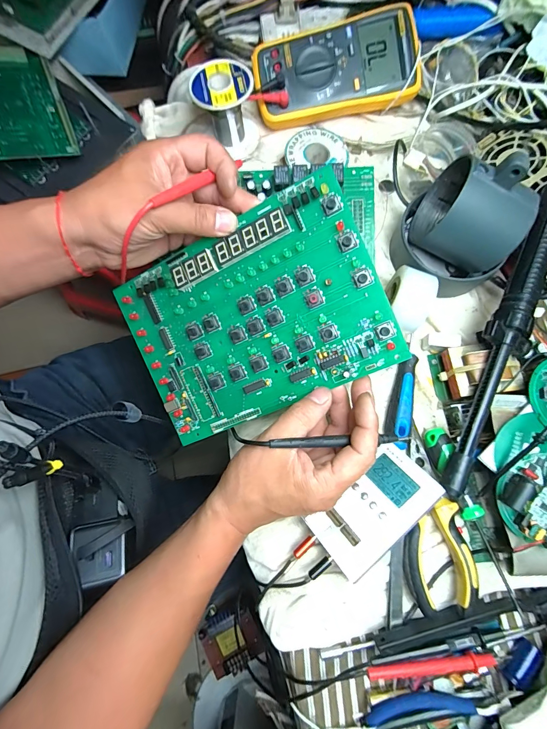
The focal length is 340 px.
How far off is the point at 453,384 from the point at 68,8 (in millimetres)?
833

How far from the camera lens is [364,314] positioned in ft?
0.876

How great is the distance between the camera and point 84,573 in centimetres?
29.0

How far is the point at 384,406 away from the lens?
338 mm

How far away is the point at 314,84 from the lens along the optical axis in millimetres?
374

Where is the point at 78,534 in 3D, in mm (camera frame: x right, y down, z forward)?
(-175, 151, 304)

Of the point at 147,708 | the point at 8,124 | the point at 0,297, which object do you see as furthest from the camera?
the point at 8,124

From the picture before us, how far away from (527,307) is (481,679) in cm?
31.8

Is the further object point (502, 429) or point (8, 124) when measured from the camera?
point (8, 124)

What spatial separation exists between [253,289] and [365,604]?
0.285 metres

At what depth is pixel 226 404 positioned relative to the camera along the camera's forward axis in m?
0.308

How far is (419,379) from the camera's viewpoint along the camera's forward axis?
1.105 ft

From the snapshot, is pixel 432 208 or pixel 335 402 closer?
pixel 335 402

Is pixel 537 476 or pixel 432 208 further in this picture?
pixel 432 208

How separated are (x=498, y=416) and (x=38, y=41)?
2.853 feet

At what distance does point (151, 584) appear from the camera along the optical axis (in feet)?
0.866

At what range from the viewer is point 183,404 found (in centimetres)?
31.7

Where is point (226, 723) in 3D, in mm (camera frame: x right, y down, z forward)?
(-107, 813, 771)

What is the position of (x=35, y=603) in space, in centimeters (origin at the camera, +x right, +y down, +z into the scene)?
(-19.2, 19.3, 27.5)

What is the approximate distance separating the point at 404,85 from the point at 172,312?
35.3 centimetres

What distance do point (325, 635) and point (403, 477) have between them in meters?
0.151

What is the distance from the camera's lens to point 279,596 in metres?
0.286

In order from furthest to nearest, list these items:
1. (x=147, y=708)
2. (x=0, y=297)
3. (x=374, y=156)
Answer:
1. (x=374, y=156)
2. (x=0, y=297)
3. (x=147, y=708)
